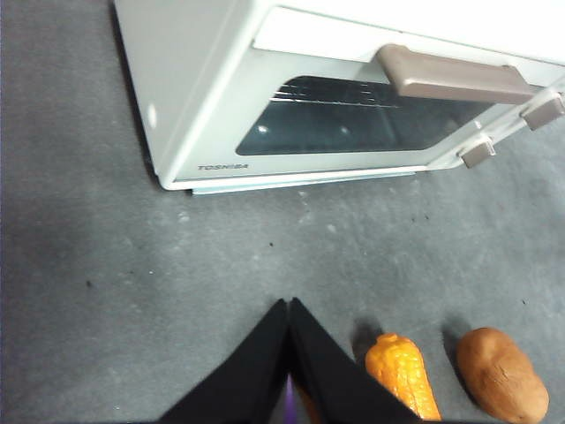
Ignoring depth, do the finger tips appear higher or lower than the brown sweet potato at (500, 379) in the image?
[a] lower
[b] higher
b
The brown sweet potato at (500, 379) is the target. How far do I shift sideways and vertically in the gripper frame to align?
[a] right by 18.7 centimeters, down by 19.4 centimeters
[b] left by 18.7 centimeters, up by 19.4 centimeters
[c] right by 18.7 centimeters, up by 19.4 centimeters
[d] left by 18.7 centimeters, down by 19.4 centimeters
a
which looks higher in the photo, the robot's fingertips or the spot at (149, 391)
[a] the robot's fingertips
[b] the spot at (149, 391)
a
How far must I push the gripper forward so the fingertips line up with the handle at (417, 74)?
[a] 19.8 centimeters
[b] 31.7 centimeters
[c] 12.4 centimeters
c
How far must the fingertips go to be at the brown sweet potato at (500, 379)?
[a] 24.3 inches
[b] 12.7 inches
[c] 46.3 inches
b
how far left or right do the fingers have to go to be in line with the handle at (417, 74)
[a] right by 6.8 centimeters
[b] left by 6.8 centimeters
a
